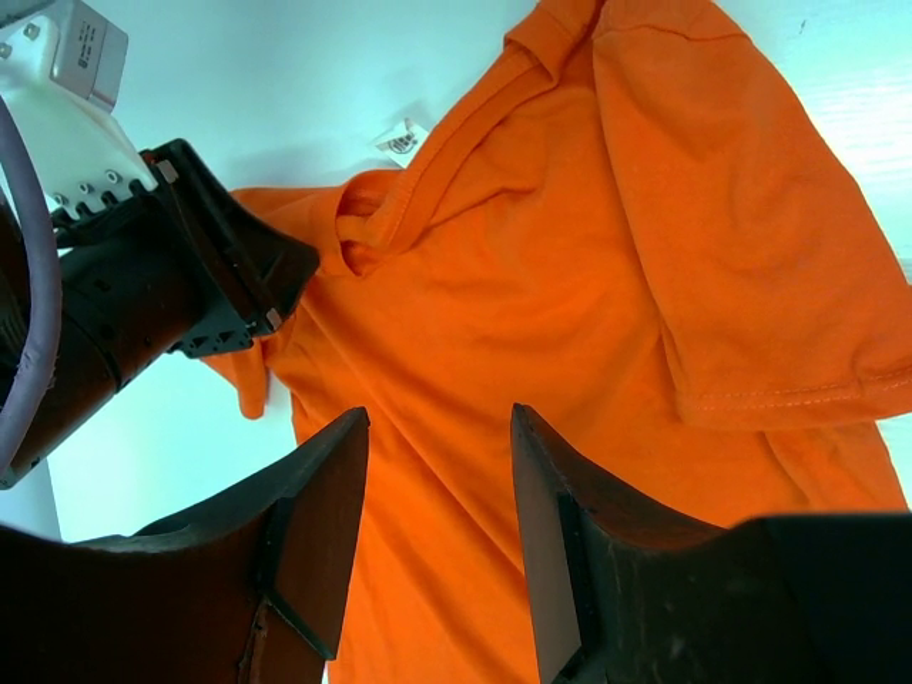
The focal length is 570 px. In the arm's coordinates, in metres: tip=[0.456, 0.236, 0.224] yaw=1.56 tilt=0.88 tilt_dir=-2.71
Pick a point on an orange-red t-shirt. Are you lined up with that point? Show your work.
Orange-red t-shirt: at (624, 245)
Going straight down, the gripper lands at: (607, 349)
Error right in the picture ≈ 0.010 m
Error up in the picture ≈ 0.055 m
Picture right, in the arm's axes = (cos(yaw), sin(yaw)) = (cos(1.56), sin(1.56)) = (0.011, 1.000)
Picture up, in the arm's axes = (-sin(yaw), cos(yaw)) = (-1.000, 0.011)
Move = error right * picture right + error up * picture up = 0.010 * (0.011, 1.000) + 0.055 * (-1.000, 0.011) = (-0.055, 0.011) m
New position = tip + move = (0.456, 0.236) + (-0.055, 0.011) = (0.401, 0.247) m
Length of the move = sqrt((-0.055)^2 + 0.011^2) = 0.056 m
Lined up (within 0.02 m)? 0.056 >= 0.02, so no
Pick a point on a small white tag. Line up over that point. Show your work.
Small white tag: at (403, 141)
Going straight down, the gripper lands at: (607, 349)
Error right in the picture ≈ -0.115 m
Error up in the picture ≈ 0.122 m
Picture right, in the arm's axes = (cos(yaw), sin(yaw)) = (cos(1.56), sin(1.56)) = (0.011, 1.000)
Picture up, in the arm's axes = (-sin(yaw), cos(yaw)) = (-1.000, 0.011)
Move = error right * picture right + error up * picture up = -0.115 * (0.011, 1.000) + 0.122 * (-1.000, 0.011) = (-0.123, -0.114) m
New position = tip + move = (0.456, 0.236) + (-0.123, -0.114) = (0.333, 0.122) m
Length of the move = sqrt((-0.123)^2 + (-0.114)^2) = 0.168 m
Lined up before the move (within 0.02 m)? 0.168 >= 0.02, so no
